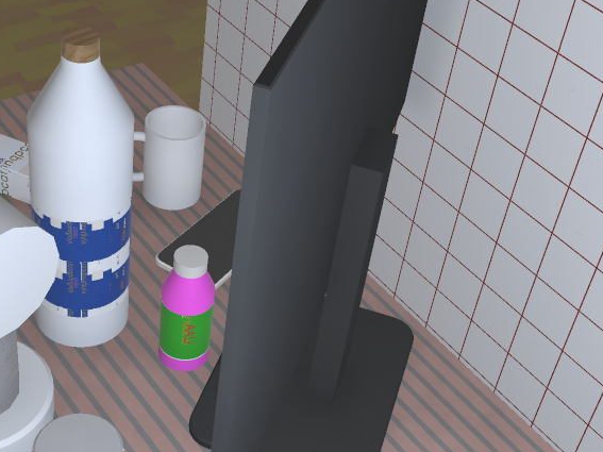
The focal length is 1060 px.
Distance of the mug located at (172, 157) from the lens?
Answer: About 112.5 centimeters
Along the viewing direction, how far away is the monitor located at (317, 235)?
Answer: About 73.9 centimeters
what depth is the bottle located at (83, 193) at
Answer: About 88.4 centimeters
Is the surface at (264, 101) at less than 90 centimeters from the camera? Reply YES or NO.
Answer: YES
